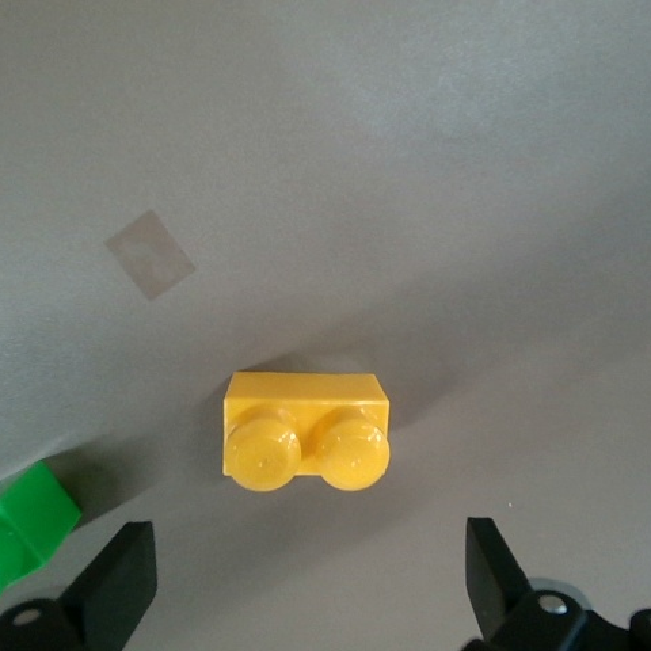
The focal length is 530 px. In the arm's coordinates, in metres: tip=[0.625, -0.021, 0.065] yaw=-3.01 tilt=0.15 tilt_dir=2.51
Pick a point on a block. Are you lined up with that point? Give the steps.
Block: pixel (292, 423)
Going straight down, the gripper lands at: (308, 473)
Error right in the picture: about -0.005 m
Error up in the picture: about 0.023 m
Picture right, in the arm's axes = (cos(yaw), sin(yaw)) = (cos(-3.01), sin(-3.01)) = (-0.991, -0.131)
Picture up, in the arm's axes = (-sin(yaw), cos(yaw)) = (0.131, -0.991)
Move = error right * picture right + error up * picture up = -0.005 * (-0.991, -0.131) + 0.023 * (0.131, -0.991) = (0.008, -0.022) m
New position = tip + move = (0.625, -0.021) + (0.008, -0.022) = (0.633, -0.043) m
Distance to move = sqrt(0.008^2 + (-0.022)^2) = 0.023 m
Lined up (within 0.02 m)? 0.023 >= 0.02, so no
